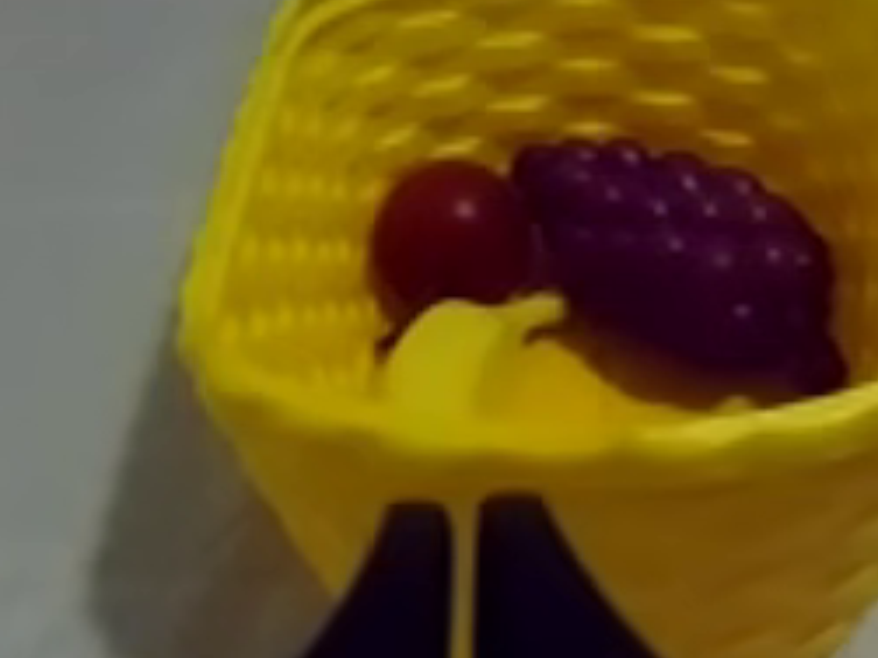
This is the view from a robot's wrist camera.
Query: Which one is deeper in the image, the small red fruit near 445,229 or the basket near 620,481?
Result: small red fruit
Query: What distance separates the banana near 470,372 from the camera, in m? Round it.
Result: 0.37
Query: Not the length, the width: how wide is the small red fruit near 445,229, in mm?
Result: 48
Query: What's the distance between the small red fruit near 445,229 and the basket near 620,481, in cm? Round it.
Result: 19
